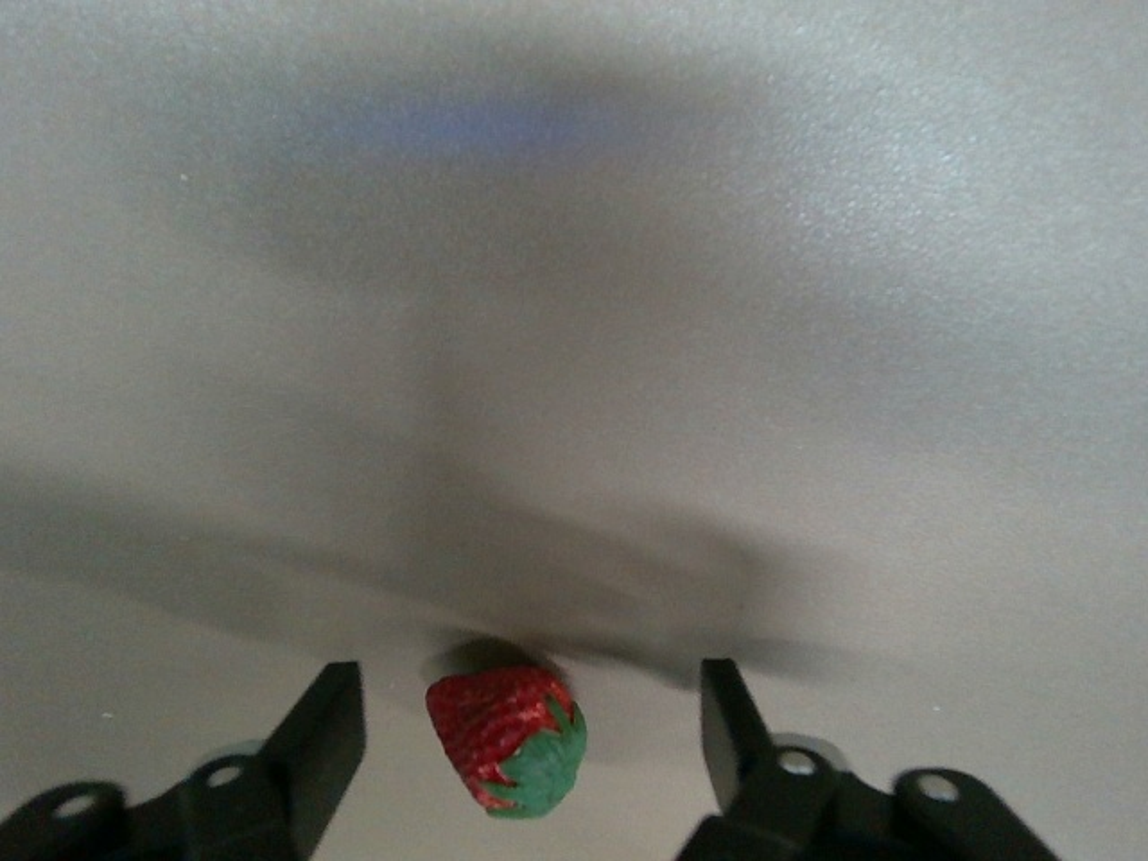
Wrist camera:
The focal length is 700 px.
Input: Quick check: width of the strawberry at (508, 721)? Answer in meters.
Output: 0.029m
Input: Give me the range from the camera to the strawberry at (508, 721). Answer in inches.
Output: 5.9in
